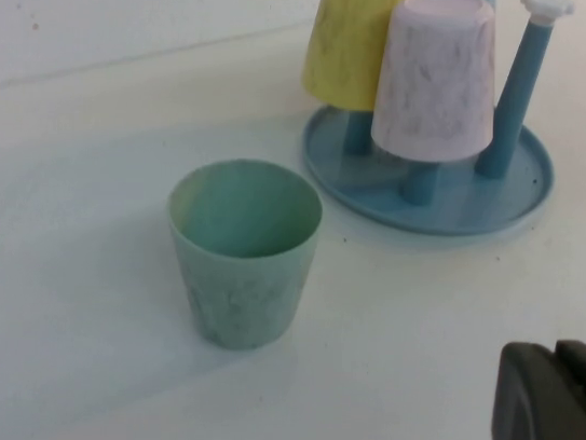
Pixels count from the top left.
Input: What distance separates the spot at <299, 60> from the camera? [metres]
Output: Around 0.595 m.
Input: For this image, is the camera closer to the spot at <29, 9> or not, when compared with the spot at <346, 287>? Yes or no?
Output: No
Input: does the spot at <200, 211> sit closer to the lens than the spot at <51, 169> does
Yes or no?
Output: Yes
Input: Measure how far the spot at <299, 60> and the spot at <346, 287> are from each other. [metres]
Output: approx 0.281 m
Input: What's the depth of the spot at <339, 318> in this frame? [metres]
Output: Depth: 0.369 m.
